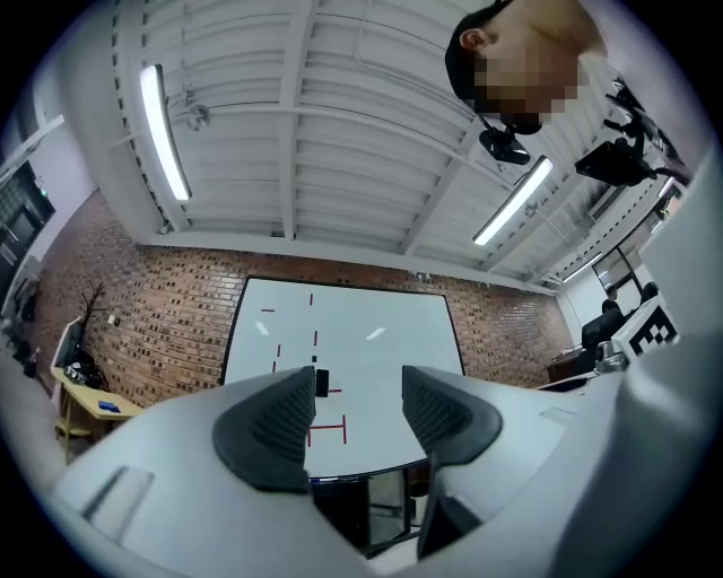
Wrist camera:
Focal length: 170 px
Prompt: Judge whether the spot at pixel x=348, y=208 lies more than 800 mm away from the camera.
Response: yes

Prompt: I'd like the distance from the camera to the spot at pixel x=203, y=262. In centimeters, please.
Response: approx. 146.5 cm

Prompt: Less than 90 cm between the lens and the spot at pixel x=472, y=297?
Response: no

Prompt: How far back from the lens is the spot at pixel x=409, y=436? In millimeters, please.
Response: approx. 600 mm

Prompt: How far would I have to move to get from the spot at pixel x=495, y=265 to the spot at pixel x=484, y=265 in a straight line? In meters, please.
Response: approx. 0.231 m

